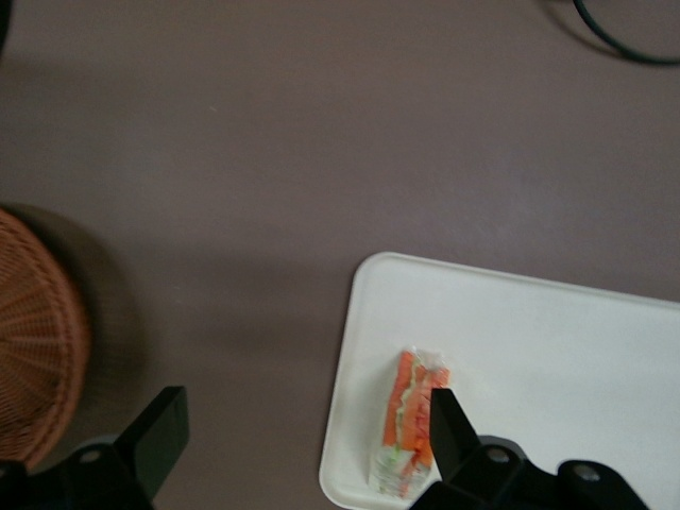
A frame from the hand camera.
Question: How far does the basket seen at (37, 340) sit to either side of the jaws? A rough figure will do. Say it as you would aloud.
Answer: twenty-nine centimetres to the left

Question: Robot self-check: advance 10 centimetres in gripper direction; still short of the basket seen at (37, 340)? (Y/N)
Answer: Y

